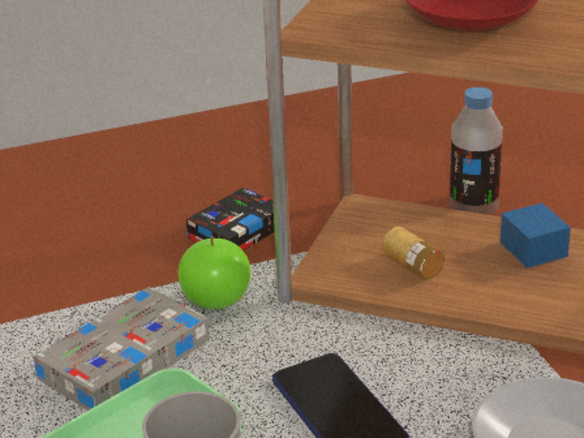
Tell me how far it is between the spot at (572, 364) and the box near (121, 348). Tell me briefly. About 43cm apart.
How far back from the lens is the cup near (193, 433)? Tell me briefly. Its depth is about 105cm.
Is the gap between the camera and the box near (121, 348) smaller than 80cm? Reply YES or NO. NO
